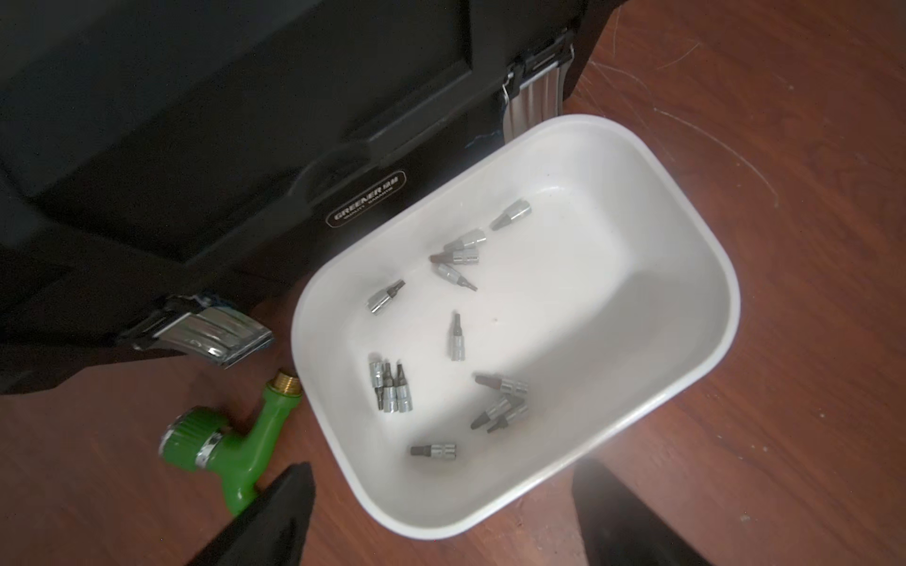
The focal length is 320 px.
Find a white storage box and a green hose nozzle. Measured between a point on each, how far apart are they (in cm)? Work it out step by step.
White storage box: at (602, 311), depth ≈ 23.9 cm
Green hose nozzle: at (199, 443), depth ≈ 23.2 cm
Gap in the image plane ≈ 31.1 cm
Depth gap = 23.9 - 23.2 = 0.7 cm
Straight-line distance = √(gap in the image plane² + depth gap²) = √(31.1² + 0.7²) = 31.1 cm
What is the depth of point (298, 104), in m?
0.128
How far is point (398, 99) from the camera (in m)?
0.154
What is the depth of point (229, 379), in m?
0.268
